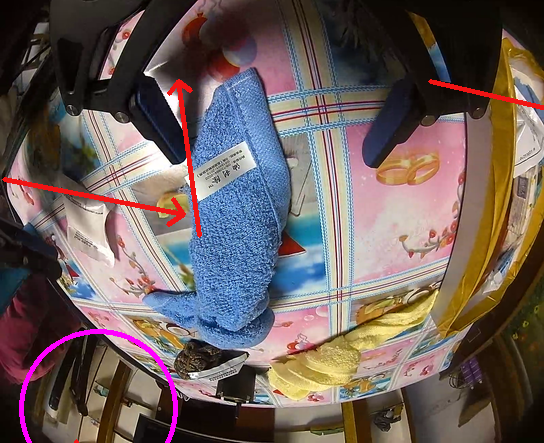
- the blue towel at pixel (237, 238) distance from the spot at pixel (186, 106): 78 millimetres
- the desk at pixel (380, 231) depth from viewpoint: 136 millimetres
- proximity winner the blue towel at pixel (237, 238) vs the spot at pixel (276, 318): the blue towel at pixel (237, 238)
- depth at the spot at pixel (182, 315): 180 millimetres
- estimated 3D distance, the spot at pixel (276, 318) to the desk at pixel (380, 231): 125 millimetres
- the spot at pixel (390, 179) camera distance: 117 millimetres
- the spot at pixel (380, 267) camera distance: 153 millimetres
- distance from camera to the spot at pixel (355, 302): 177 millimetres
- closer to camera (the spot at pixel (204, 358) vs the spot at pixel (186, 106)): the spot at pixel (186, 106)
